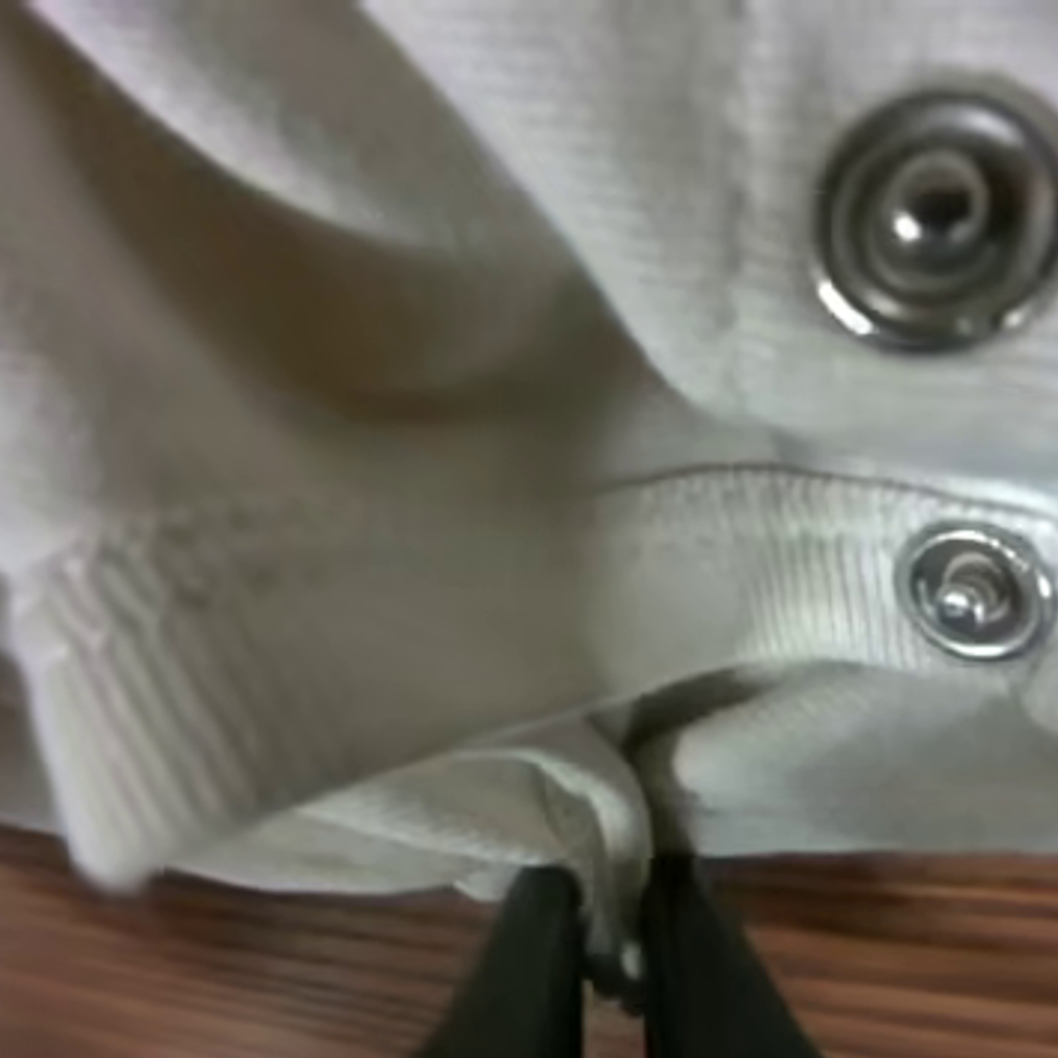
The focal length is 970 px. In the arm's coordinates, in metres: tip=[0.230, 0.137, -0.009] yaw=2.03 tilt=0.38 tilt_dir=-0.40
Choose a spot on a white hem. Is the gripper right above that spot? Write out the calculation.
White hem: at (582, 806)
Where the gripper would land: (649, 832)
Offset right in the picture ~ -0.005 m
Offset up in the picture ~ 0.007 m
Picture right, in the arm's axes = (cos(yaw), sin(yaw)) = (cos(2.03), sin(2.03)) = (-0.443, 0.896)
Picture up, in the arm's axes = (-sin(yaw), cos(yaw)) = (-0.896, -0.443)
Move = offset right * picture right + offset up * picture up = -0.005 * (-0.443, 0.896) + 0.007 * (-0.896, -0.443) = (-0.004, -0.008) m
Goal = tip + move = (0.230, 0.137) + (-0.004, -0.008) = (0.226, 0.129) m
Distance to move = sqrt((-0.004)**2 + (-0.008)**2) = 0.009 m
Lined up (within 0.02 m)? 0.009 < 0.02, so yes
